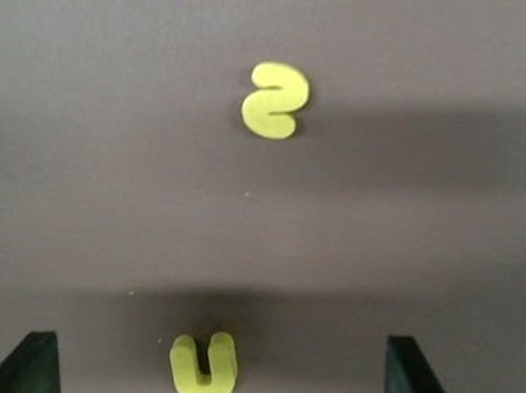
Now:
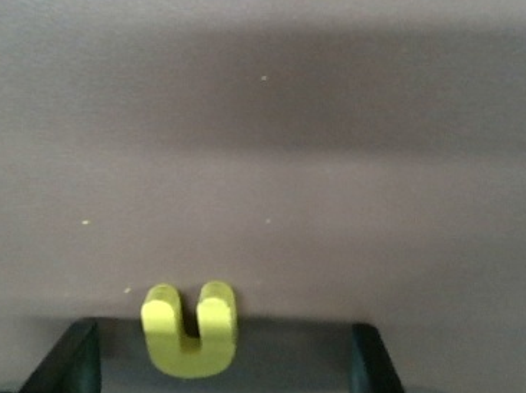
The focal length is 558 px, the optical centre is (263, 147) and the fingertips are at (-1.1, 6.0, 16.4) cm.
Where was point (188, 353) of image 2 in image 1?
[202, 385]
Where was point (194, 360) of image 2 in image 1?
[207, 390]
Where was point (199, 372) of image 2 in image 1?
out of view
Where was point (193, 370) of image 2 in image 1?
out of view
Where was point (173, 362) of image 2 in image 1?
[191, 391]
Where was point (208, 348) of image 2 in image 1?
[216, 380]
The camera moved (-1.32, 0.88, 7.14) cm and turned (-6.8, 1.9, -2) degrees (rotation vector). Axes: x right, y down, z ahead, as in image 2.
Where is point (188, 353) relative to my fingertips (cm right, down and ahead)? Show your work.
Same point in image 1: (202, 385)
Lens distortion: small
Without the rotation = (202, 385) rotated by (6.8, -1.9, 2) degrees = (179, 309)
Parallax in y = 309 − 353 = -44 px
Pixels from centre = 309 − 147 = 162 px
Depth = (focal length × move down − pixels from centre × move ahead) ÷ parallax = (558 × 0.88 − 162 × 7.14) ÷ (-44) = (491.04 − 1156.68) ÷ (-44) = -665.64 ÷ (-44) = 15.1 cm
Right of the camera = (x − centre x) × depth ÷ focal length = (188 − 263) × 15.1 ÷ 558 = -2.0 cm
Down from the camera = (y − centre y) × depth ÷ focal length = (353 − 147) × 15.1 ÷ 558 = 5.6 cm
From the fingertips = (right, down, depth) − fingertips = (-2.0, 5.6, 15.1) − (-1.1, 6.0, 16.4) = (-0.9, -0.4, -1.3) cm
Would closing now pinch that exact spot? yes
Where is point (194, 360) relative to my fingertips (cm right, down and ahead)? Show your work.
Same point in image 1: (207, 390)
Lens distortion: small
Without the rotation = (207, 390) rotated by (6.8, -1.9, 2) degrees = (184, 313)
Parallax in y = 313 − 360 = -47 px
Pixels from centre = 313 − 147 = 166 px
Depth = (focal length × move down − pixels from centre × move ahead) ÷ parallax = (558 × 0.88 − 166 × 7.14) ÷ (-47) = (491.04 − 1185.24) ÷ (-47) = -694.2 ÷ (-47) = 14.8 cm
Right of the camera = (x − centre x) × depth ÷ focal length = (194 − 263) × 14.8 ÷ 558 = -1.8 cm
Down from the camera = (y − centre y) × depth ÷ focal length = (360 − 147) × 14.8 ÷ 558 = 5.6 cm
From the fingertips = (right, down, depth) − fingertips = (-1.8, 5.6, 14.8) − (-1.1, 6.0, 16.4) = (-0.7, -0.4, -1.6) cm
Would closing now pinch that exact spot? yes
